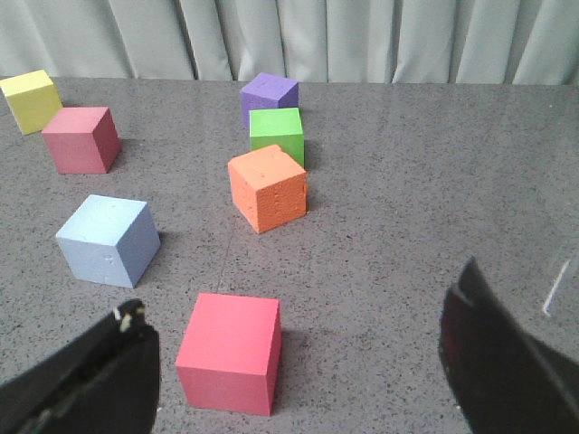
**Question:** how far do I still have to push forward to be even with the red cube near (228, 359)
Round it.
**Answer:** 15 cm

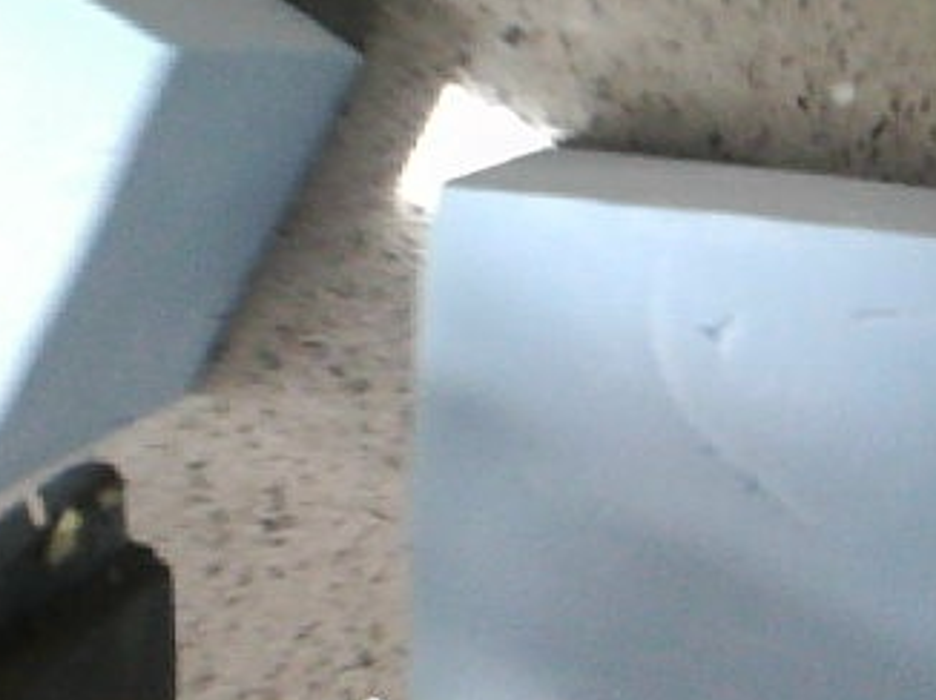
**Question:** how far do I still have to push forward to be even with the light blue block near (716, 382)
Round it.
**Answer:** 3 cm

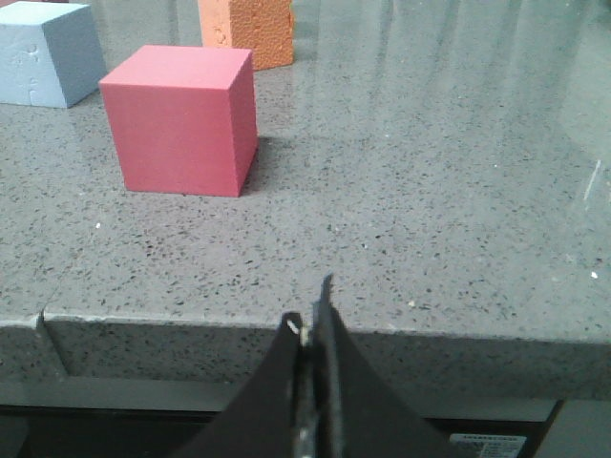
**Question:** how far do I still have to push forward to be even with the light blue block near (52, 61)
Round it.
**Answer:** 24 cm

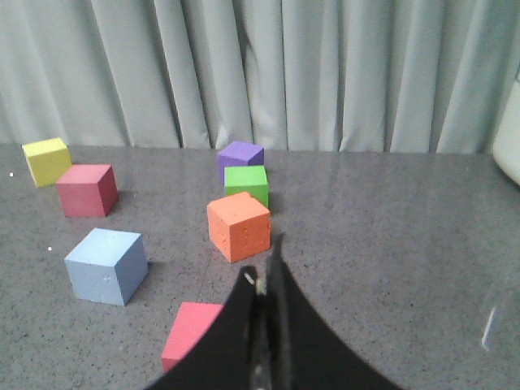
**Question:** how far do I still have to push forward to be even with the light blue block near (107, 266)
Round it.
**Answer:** 27 cm

